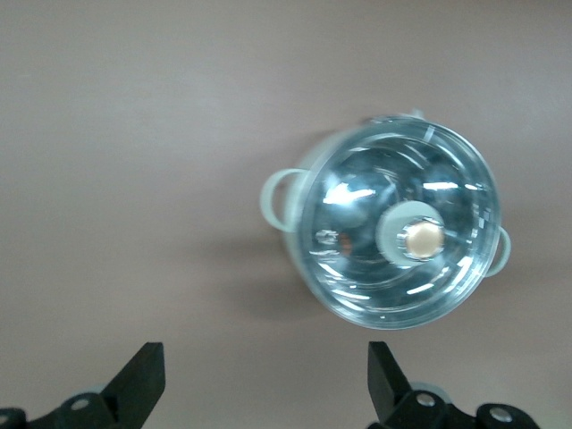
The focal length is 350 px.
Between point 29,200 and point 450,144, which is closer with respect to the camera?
point 450,144

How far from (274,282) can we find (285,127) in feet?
0.74

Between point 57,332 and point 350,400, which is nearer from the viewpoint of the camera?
point 57,332

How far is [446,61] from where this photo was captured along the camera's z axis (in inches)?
20.07

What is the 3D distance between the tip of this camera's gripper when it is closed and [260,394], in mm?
415

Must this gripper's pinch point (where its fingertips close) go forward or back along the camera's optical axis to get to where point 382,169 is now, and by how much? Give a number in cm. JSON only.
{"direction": "forward", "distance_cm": 25.4}

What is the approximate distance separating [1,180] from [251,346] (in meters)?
0.41

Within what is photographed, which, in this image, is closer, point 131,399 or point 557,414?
point 131,399

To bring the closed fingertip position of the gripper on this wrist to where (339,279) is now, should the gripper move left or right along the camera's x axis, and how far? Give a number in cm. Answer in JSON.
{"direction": "right", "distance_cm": 6.9}

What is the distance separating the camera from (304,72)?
0.48 metres

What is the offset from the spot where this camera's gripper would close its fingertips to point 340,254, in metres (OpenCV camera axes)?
(0.070, -0.021, 0.237)

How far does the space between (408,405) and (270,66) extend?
464 millimetres

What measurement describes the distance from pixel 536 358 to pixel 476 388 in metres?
0.12

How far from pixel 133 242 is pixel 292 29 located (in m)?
0.37

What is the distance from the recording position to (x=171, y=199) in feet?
1.58

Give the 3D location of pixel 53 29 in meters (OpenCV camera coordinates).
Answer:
(-0.298, -0.240, 0.435)

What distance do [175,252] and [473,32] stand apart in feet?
1.78

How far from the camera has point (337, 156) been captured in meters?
0.37

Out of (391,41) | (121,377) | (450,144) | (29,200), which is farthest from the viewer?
(391,41)

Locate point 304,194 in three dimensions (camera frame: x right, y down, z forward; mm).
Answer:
(17, -26, 372)

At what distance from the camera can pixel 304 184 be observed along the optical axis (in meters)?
0.38

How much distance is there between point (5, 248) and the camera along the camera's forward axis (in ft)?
1.50

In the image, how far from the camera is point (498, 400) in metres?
0.60

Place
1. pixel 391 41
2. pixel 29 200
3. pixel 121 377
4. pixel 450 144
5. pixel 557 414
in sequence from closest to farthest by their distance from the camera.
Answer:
pixel 121 377
pixel 450 144
pixel 29 200
pixel 391 41
pixel 557 414

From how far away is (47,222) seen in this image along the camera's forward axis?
0.46 metres

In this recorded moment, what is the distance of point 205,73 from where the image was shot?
0.47 metres

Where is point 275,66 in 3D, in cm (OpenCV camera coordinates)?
(-1.8, -21.0, 47.8)
